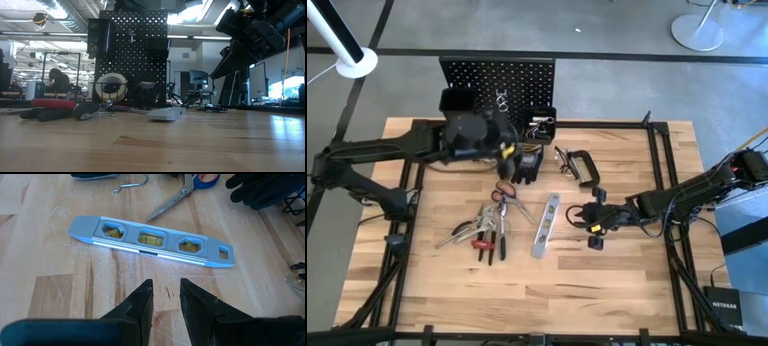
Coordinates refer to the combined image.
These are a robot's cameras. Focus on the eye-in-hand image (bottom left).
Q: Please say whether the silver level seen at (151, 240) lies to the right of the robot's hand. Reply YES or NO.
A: NO.
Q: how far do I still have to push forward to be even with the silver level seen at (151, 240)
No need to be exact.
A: Around 11 cm.
